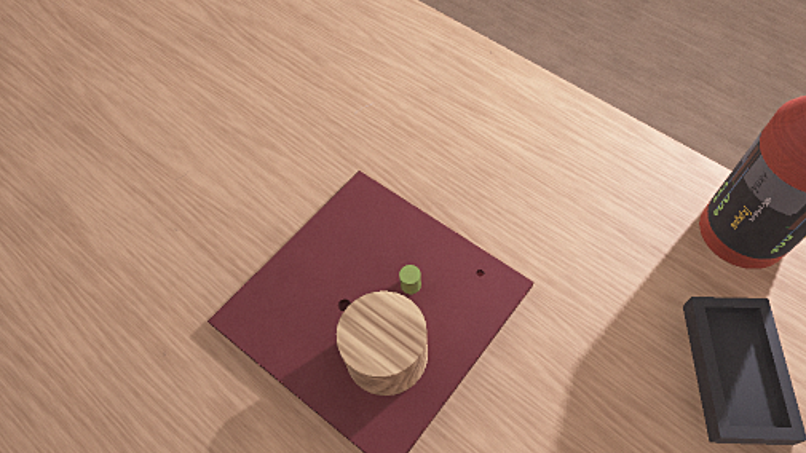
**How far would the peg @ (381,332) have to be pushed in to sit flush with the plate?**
~4 cm

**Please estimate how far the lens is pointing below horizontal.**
~59 deg

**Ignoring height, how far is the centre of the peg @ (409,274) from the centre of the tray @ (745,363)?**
~22 cm

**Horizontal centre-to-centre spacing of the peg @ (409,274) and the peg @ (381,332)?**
~5 cm

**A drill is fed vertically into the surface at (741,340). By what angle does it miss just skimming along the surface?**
~90 deg

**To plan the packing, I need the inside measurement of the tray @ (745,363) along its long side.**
~8 cm

